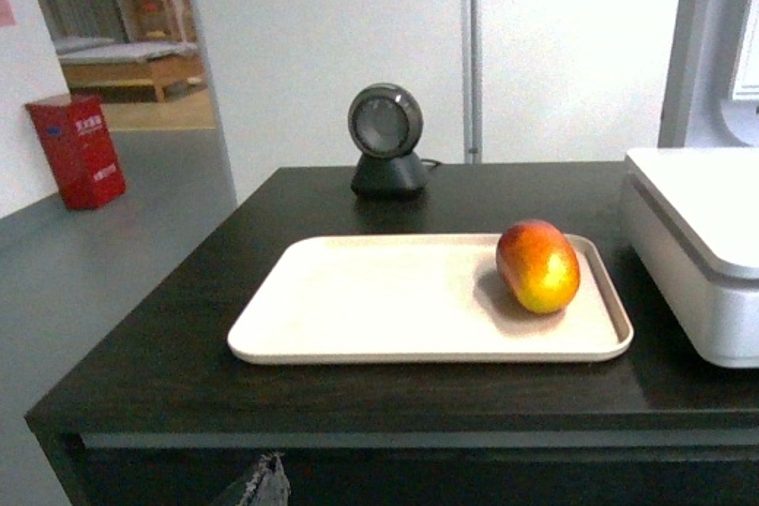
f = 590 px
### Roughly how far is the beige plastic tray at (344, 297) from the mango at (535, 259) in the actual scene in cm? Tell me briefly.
About 17.1 centimetres.

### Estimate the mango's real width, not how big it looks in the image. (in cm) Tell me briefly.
5.9 centimetres, roughly.

